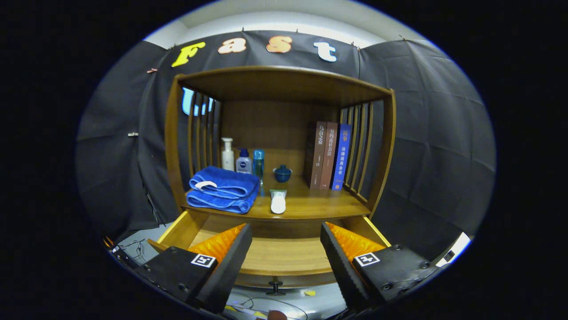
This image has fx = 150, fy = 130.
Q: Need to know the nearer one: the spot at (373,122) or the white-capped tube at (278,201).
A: the white-capped tube at (278,201)
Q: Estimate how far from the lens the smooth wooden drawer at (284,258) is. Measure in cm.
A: roughly 29.5 cm
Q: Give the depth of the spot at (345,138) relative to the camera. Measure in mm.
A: roughly 454 mm
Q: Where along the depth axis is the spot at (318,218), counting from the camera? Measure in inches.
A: roughly 12.8 in
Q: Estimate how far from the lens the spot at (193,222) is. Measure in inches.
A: roughly 12.6 in
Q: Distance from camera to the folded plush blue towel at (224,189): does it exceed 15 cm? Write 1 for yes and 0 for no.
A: 1
